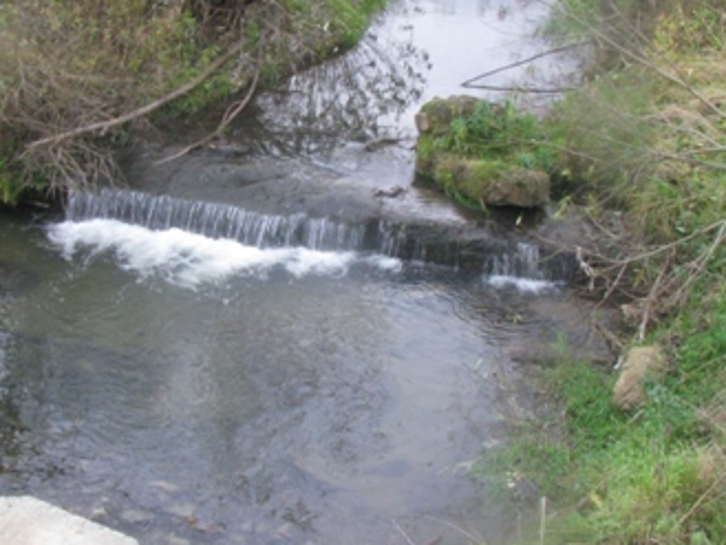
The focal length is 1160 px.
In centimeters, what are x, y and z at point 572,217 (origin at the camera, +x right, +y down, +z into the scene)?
(182, -48, 1020)

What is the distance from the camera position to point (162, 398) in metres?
8.07

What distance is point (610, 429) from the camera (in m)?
7.47

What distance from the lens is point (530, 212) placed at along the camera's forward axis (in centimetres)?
1034

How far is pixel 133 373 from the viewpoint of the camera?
8326 mm

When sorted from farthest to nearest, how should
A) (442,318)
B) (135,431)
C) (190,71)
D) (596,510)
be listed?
(190,71), (442,318), (135,431), (596,510)

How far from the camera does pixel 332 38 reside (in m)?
14.1

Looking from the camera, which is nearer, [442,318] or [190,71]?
[442,318]

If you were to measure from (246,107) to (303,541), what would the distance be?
6.66 m

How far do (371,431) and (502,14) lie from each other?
8989mm

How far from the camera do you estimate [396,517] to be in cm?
703

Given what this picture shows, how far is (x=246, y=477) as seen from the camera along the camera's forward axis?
735cm

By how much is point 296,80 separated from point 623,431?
720 cm

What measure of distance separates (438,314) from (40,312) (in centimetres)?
313

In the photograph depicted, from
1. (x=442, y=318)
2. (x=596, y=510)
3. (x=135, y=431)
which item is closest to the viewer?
(x=596, y=510)

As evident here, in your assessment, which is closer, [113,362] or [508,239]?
[113,362]

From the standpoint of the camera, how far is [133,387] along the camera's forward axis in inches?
322

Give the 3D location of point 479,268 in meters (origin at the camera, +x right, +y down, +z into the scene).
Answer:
(0.99, -0.04, 9.97)

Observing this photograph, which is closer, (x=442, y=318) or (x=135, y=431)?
(x=135, y=431)

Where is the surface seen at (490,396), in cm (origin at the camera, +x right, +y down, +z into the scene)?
(90, 87, 824)

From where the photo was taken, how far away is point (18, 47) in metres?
10.2

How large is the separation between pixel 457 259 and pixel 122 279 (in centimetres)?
284

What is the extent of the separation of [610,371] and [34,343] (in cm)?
420
